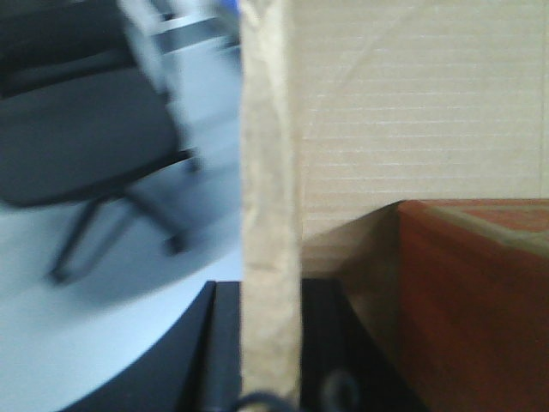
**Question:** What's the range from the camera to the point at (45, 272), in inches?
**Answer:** About 44.1 in

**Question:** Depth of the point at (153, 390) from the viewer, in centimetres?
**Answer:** About 6.5 cm

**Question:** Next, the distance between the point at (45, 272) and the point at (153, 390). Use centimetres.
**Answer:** About 120.6 cm

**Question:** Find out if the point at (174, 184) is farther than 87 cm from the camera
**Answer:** Yep

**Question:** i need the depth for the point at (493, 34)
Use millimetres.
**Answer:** About 226 mm

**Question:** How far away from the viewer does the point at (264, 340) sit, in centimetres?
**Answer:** About 7.1 cm

